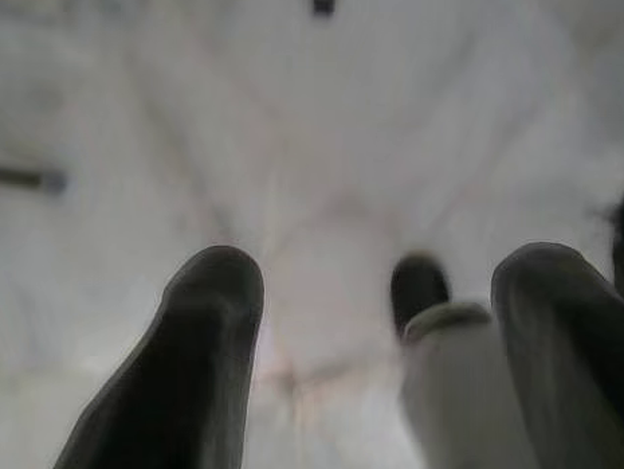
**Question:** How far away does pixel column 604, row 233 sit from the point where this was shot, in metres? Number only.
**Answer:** 0.578

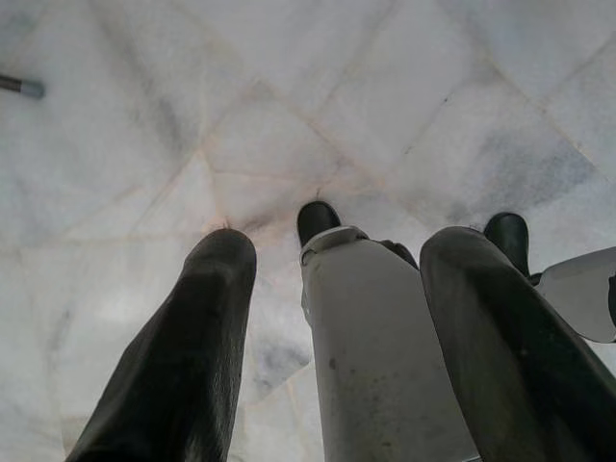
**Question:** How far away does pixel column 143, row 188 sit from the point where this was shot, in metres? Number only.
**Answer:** 0.604

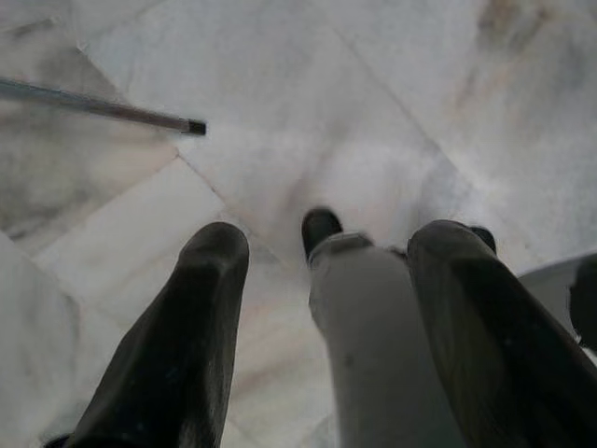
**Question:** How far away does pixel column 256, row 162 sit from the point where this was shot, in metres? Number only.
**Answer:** 0.601

